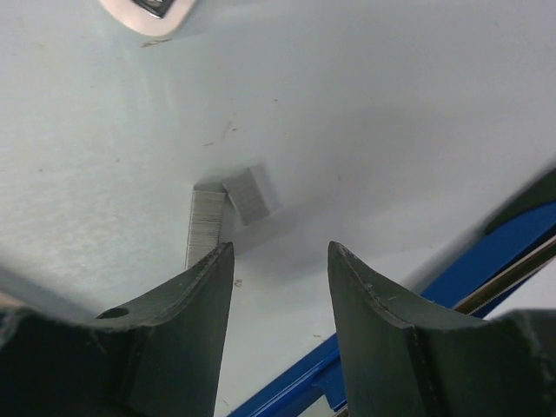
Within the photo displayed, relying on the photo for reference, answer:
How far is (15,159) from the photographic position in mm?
120

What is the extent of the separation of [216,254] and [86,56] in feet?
0.27

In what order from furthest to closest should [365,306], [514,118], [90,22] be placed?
[514,118] → [90,22] → [365,306]

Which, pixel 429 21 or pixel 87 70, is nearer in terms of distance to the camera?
pixel 87 70

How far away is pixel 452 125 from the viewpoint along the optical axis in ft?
0.52

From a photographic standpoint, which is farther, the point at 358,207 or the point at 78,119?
the point at 358,207

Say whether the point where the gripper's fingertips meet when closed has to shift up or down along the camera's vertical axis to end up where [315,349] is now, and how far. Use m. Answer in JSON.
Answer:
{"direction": "down", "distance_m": 0.059}

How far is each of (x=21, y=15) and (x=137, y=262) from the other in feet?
0.31

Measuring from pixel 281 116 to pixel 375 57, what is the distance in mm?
47

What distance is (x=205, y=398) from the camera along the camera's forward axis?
96 millimetres

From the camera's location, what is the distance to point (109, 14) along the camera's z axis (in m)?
0.11

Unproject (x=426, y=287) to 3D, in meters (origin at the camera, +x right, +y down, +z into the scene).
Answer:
(0.078, 0.042, 0.183)

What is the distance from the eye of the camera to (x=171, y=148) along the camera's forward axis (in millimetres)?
132

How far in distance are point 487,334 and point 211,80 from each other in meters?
0.12

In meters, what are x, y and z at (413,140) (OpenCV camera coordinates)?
(0.061, -0.033, 0.157)

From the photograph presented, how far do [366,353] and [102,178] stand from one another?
0.11 meters

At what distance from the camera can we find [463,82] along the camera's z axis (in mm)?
154

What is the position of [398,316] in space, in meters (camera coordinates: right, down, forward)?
(0.024, 0.022, 0.070)

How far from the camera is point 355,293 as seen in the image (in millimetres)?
93

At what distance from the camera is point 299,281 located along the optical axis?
0.17m

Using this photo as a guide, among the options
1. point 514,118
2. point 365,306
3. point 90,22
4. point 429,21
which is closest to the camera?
point 365,306

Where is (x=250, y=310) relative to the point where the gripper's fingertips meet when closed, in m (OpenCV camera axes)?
(-0.014, 0.032, 0.018)

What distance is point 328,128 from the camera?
145 mm

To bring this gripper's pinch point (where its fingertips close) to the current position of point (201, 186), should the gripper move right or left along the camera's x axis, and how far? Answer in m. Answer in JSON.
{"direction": "left", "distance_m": 0.032}

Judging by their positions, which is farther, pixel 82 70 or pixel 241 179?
pixel 241 179

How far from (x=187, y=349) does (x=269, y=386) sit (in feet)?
0.41

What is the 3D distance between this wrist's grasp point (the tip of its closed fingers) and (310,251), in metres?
0.02
